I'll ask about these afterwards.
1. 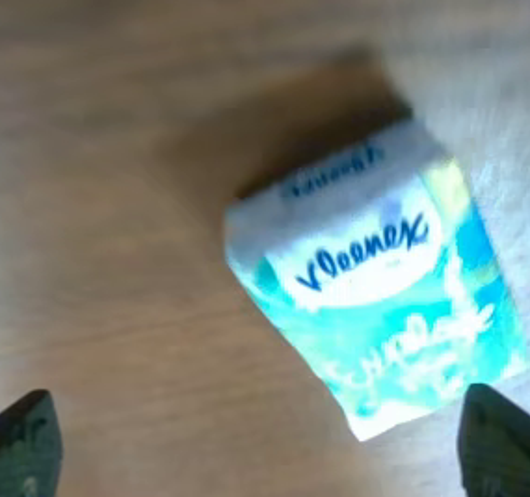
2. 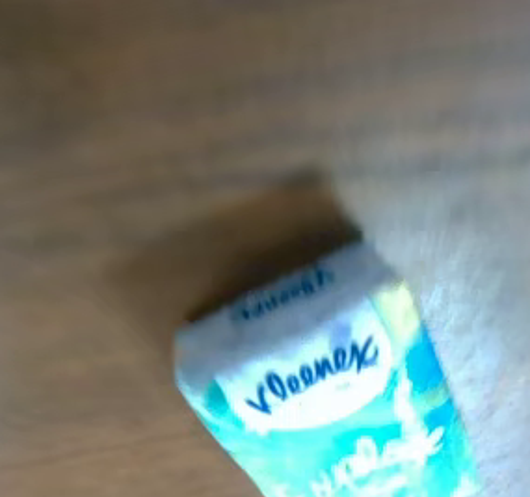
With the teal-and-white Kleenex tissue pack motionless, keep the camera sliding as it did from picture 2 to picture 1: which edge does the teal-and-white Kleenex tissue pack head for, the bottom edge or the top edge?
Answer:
the top edge
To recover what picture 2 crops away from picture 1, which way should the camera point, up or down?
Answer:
down
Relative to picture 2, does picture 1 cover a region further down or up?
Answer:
down
